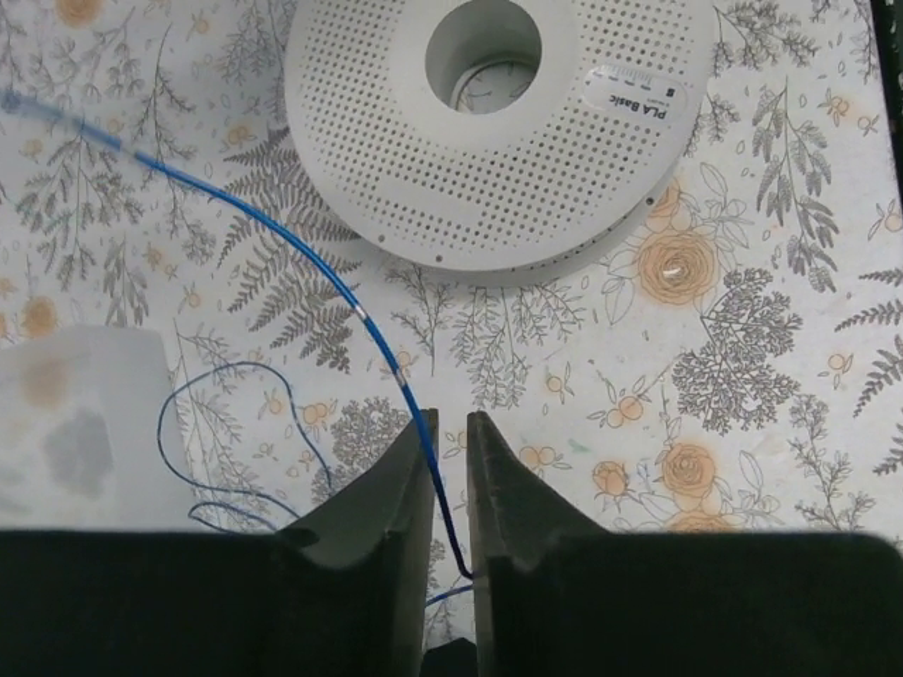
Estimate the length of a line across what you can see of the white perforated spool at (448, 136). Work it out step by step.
True size ≈ 18.5 cm
Endpoints: (292, 136), (689, 136)
Size in pixels = 689 - 292 = 397 px
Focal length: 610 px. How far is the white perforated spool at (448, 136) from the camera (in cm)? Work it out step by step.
Distance = focal length · true size / size in pixels = 610 · 18.5 / 397 = 28.4 cm
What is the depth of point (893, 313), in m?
0.29
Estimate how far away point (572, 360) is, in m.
0.33
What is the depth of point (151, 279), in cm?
39.4
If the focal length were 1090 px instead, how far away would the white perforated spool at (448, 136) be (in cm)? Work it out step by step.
Distance = focal length · true size / size in pixels = 1090 · 18.5 / 397 = 50.8 cm
